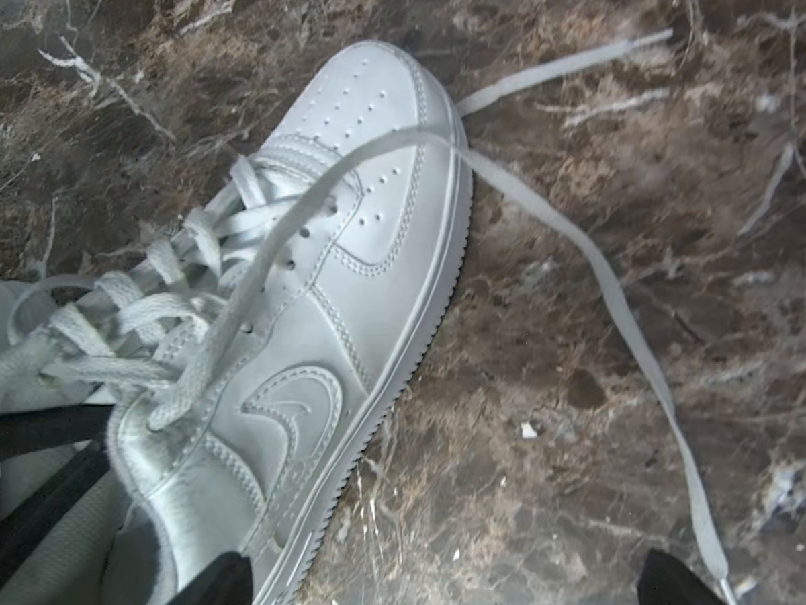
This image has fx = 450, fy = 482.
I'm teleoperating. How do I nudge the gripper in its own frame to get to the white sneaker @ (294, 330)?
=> 58 millimeters to the left; 4 millimeters up; 90 millimeters forward
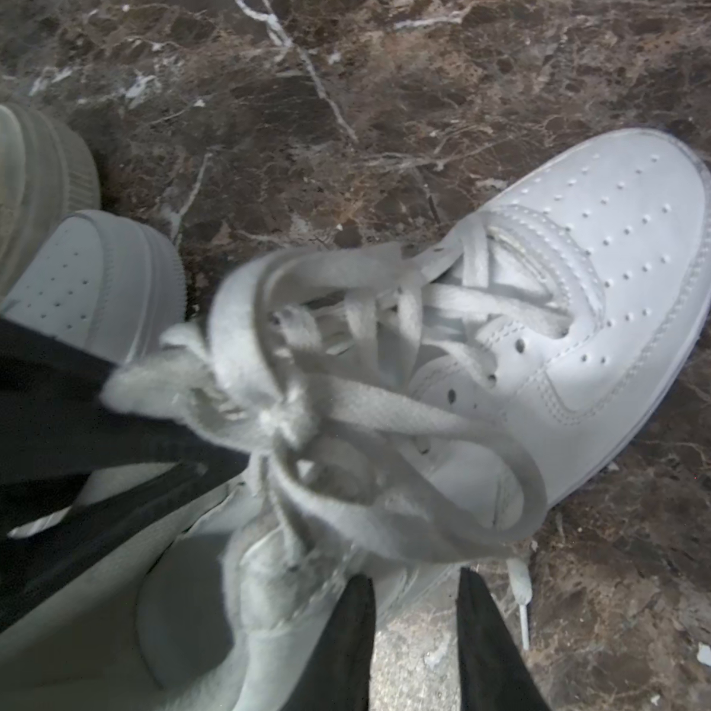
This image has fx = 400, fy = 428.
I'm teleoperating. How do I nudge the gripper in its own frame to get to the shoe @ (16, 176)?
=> 236 millimeters to the left; 76 millimeters up; 196 millimeters forward
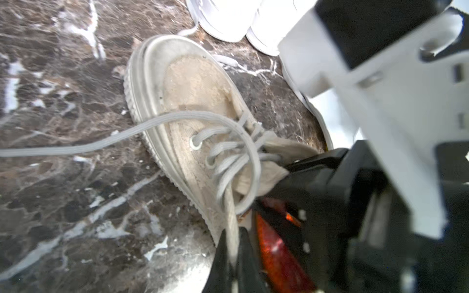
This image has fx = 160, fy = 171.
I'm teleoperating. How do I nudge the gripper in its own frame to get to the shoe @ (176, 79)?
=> 39 millimeters to the left; 72 millimeters up; 64 millimeters forward
